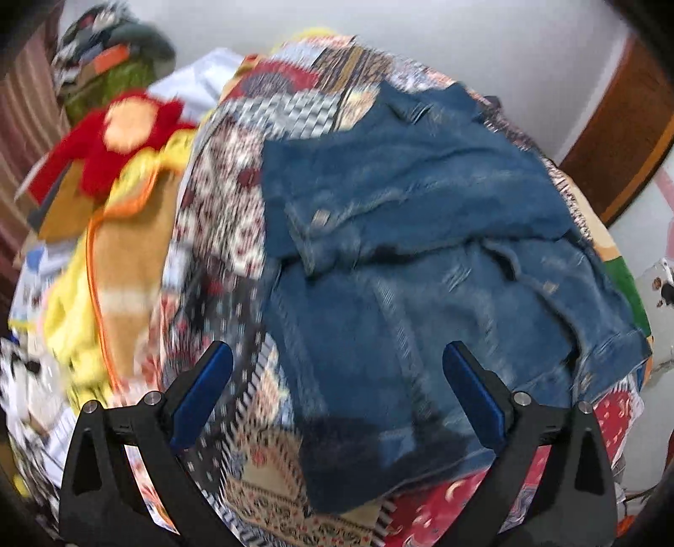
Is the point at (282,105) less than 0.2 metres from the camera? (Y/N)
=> N
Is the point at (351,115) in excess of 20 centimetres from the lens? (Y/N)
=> Y
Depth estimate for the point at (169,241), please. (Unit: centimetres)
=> around 21.8 centimetres
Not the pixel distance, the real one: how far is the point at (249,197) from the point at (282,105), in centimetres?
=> around 17.8 centimetres
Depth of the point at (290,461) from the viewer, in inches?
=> around 6.9 inches
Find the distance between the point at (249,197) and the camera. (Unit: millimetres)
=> around 301 millimetres
